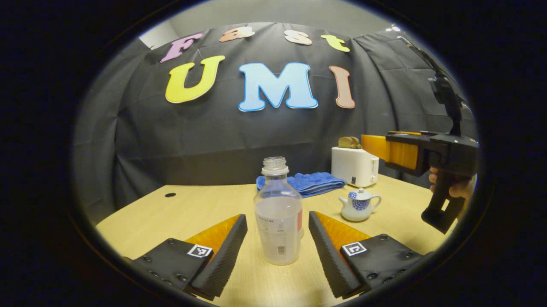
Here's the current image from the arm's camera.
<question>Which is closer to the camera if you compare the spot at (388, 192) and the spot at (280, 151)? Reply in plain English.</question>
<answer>the spot at (388, 192)</answer>
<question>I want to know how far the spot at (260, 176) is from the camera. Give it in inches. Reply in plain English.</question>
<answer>Estimated at 22.7 in.</answer>
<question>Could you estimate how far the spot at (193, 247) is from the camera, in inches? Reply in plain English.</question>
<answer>It's about 2.5 in away.</answer>
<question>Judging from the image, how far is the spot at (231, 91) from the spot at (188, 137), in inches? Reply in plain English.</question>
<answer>I'd say 13.0 in.</answer>
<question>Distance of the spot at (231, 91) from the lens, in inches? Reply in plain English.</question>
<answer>Looks like 22.0 in.</answer>
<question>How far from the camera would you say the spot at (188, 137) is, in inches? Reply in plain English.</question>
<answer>The camera is 22.5 in from the spot at (188, 137).</answer>
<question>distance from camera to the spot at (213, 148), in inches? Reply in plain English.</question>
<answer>The depth is 23.2 in.</answer>
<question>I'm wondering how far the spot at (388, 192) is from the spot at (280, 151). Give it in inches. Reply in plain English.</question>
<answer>roughly 20.1 in</answer>
